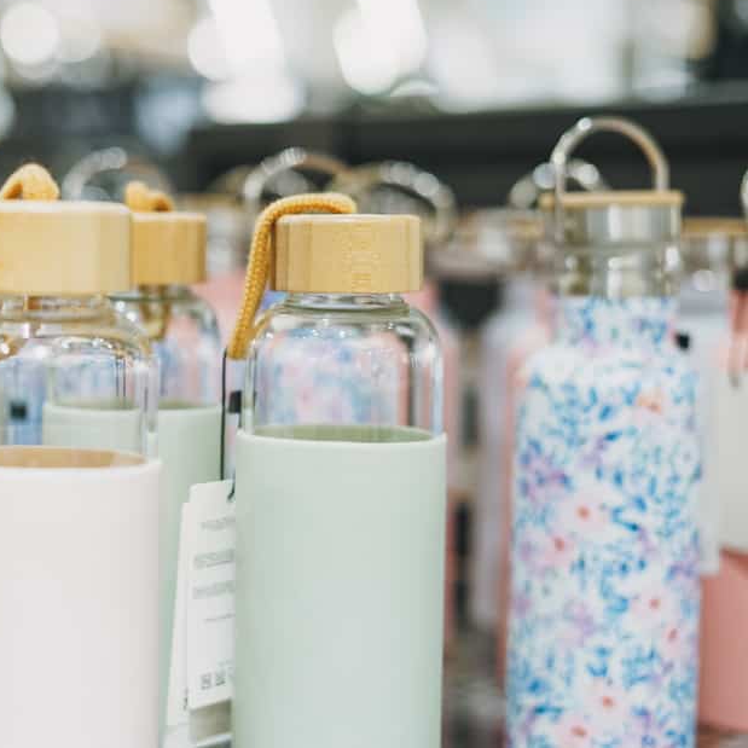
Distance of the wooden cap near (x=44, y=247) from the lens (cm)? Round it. 62 centimeters
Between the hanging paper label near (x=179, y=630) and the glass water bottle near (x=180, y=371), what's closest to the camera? The hanging paper label
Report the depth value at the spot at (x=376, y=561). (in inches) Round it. 27 inches
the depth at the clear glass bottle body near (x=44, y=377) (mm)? 707 millimeters
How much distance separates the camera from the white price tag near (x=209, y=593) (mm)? 704 millimeters
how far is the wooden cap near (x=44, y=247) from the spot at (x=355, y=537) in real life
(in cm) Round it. 14 centimeters
